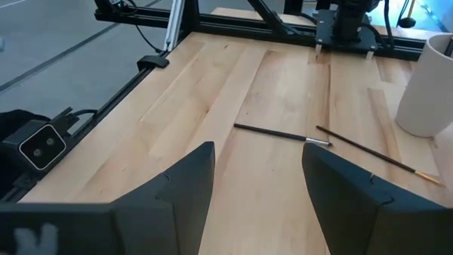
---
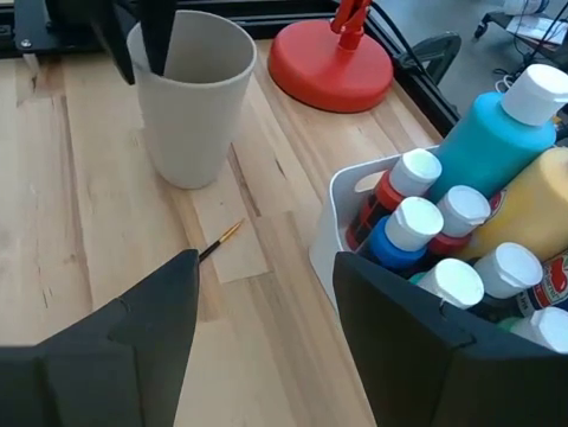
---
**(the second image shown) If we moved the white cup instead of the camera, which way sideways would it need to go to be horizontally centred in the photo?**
right

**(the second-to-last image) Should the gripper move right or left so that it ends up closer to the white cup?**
right

